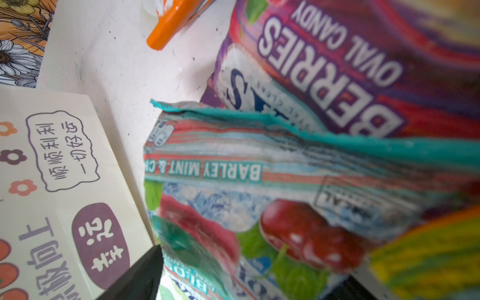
[request] Before approaching the teal packet located at (259,194), how far must I move horizontally and vertically to be lined up? Answer in centimeters. Roughly is fine.
[reply] Right 1cm / up 6cm
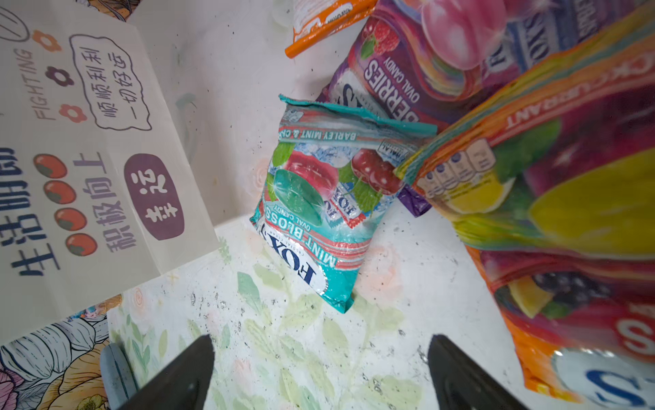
[request] Before approaching the purple packet located at (408,64), how far must I move horizontally and vertically to be lined up? Answer in centimeters. Roughly is fine.
[reply] Right 5cm / up 10cm
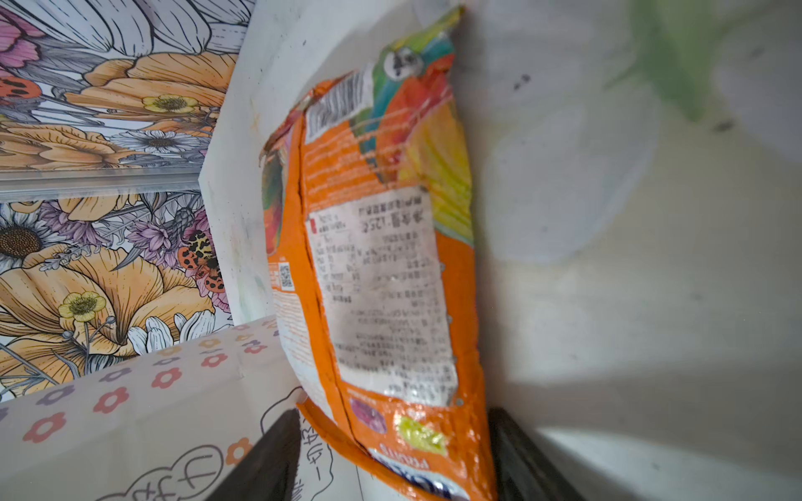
[request] Before approaching the orange packet located at (381,260), how far must I move horizontally and vertically to be lined up? Answer in centimeters. Roughly is fine.
[reply] Left 0cm / up 5cm
